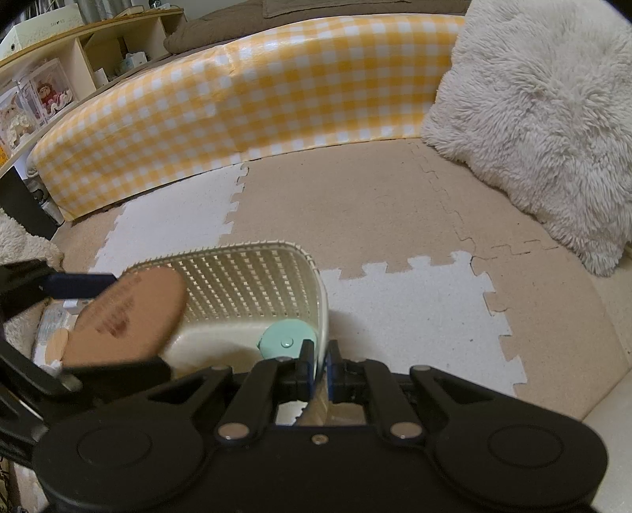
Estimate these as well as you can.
Prompt: Determine whether the yellow checked bolster at (245, 98) is located at a distance greater than 10 in from the camera. Return a boolean.
Response: True

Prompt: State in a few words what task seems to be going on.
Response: Moving a round brown object at a basket

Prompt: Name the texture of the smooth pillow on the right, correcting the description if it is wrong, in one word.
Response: Fluffy

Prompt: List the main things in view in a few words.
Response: Basket, round brown object, mint-green item, checked cover, fluffy cushion, foam mats, shelf, gripper

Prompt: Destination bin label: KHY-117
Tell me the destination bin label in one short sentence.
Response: The destination bin label is KHY-117.

